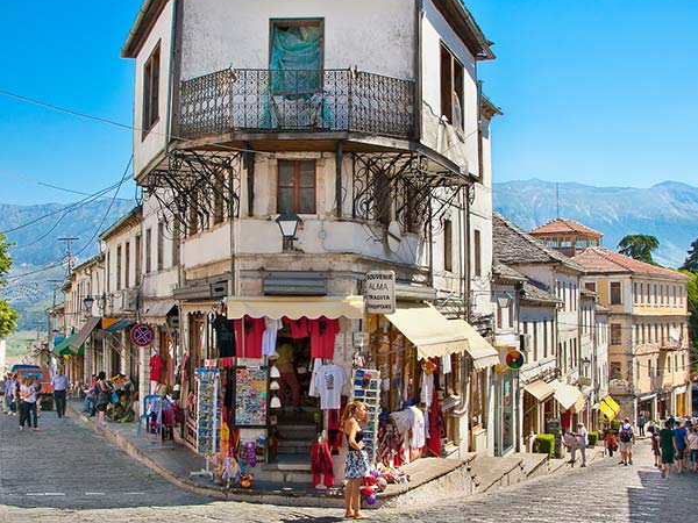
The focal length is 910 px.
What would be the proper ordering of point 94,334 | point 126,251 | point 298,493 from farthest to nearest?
point 94,334, point 126,251, point 298,493

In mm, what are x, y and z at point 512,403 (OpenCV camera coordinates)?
(6110, 5324, 34699)

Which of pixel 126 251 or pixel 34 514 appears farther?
pixel 126 251

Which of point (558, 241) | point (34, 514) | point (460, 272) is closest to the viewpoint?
point (34, 514)

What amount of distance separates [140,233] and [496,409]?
14.7 m

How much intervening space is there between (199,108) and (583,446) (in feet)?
79.6

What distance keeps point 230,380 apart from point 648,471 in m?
19.8

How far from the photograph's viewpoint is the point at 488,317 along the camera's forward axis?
2797 cm

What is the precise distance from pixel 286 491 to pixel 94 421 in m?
15.4

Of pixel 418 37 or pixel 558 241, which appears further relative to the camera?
pixel 558 241

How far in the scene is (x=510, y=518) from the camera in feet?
47.4

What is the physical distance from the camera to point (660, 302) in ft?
243

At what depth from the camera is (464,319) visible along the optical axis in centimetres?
2554

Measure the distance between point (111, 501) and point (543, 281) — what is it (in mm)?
29978

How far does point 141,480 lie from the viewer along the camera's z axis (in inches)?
701

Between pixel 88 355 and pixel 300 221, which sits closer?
pixel 300 221

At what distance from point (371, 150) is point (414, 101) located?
1.29 metres

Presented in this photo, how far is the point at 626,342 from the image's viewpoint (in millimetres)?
68561

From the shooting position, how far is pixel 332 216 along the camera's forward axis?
56.9ft

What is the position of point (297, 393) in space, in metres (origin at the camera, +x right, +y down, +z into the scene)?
(-1.13, 2.87, 20.01)

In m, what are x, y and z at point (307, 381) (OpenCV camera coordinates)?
(-0.92, 2.67, 20.40)

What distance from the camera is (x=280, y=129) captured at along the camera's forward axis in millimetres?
16660

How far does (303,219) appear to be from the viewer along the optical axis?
17385mm
